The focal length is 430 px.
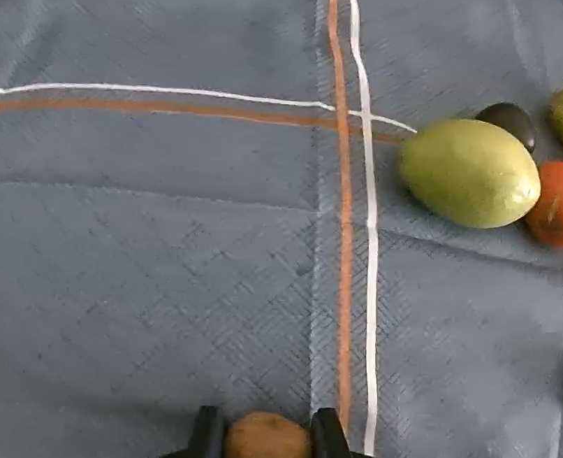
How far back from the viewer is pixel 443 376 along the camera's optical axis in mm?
136

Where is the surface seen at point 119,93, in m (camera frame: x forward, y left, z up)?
(0.141, 0.057, 0.050)

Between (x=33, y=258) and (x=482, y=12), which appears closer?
(x=33, y=258)

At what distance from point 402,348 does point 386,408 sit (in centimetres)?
2.1

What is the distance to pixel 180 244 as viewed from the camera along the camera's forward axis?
0.130 m

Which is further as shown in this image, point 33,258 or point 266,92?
point 266,92

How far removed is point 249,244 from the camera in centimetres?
13.5

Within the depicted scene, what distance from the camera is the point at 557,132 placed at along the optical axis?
18.3cm

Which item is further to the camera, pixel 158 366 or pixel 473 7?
pixel 473 7

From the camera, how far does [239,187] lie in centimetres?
14.0

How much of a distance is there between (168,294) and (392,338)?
74mm

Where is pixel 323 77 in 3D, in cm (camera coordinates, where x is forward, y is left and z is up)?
(16.1, -1.7, 5.9)

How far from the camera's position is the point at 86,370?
4.44 inches

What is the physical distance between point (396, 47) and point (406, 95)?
0.089ft

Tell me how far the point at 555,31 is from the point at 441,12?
0.323ft

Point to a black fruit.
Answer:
[506, 124]

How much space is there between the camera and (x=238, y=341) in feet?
0.411

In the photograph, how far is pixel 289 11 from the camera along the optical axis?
0.169 meters
